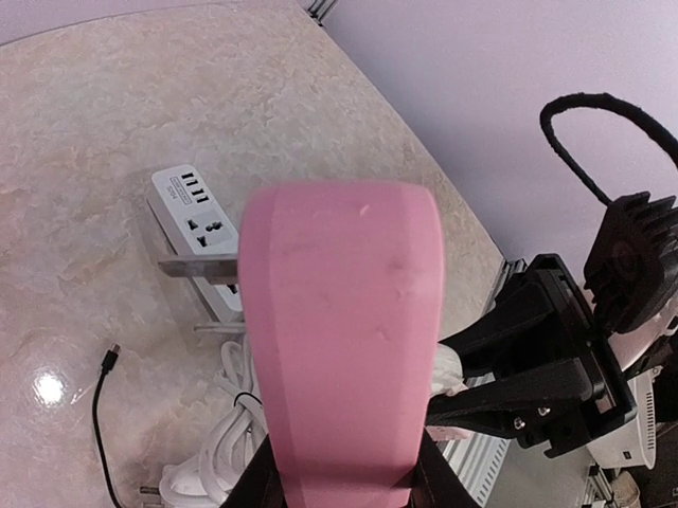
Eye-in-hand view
The spot at 122,228 is at a depth of 0.308 m.
Comparing the spot at 393,424 with the spot at 599,77, the object at greater depth is the spot at 599,77.
Measured from the camera, the spot at 599,395 is 0.139 m away.
